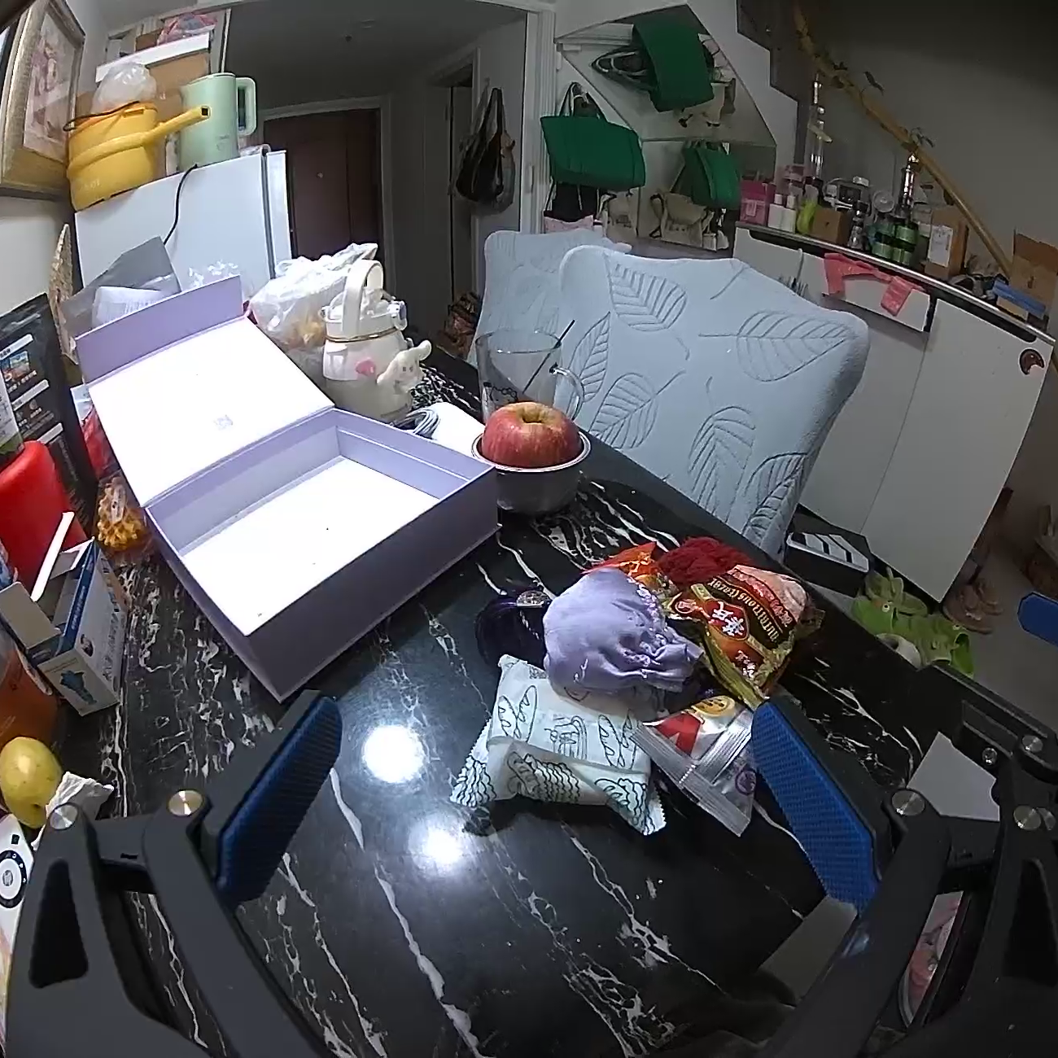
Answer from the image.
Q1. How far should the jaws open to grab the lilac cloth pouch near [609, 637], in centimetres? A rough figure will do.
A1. 6

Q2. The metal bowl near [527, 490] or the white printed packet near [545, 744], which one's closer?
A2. white printed packet

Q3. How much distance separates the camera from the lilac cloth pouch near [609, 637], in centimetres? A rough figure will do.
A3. 22

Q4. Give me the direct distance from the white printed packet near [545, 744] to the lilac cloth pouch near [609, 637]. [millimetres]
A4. 56

